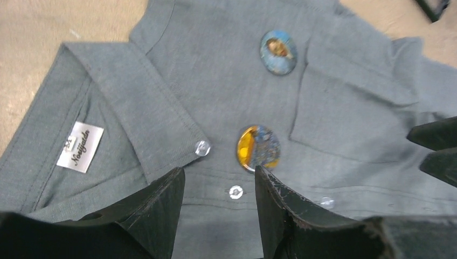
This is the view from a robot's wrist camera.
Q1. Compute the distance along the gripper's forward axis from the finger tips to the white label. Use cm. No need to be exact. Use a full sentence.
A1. Depth-wise, along the approach, the white label lies in front of the fingers by 2 centimeters.

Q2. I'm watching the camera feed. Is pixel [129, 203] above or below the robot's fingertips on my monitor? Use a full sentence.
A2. Pixel [129, 203] appears below the robot's fingertips in the image.

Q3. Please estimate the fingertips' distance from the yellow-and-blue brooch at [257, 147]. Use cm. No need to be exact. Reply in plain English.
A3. Distance from the fingertips to the yellow-and-blue brooch at [257, 147]: 7 centimeters.

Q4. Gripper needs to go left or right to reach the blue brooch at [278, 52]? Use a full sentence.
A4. To reach the blue brooch at [278, 52], the hand has to go right.

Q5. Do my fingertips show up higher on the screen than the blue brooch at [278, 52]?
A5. No.

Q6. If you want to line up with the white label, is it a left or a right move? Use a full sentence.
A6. From the hand's current position, the white label is to the left.

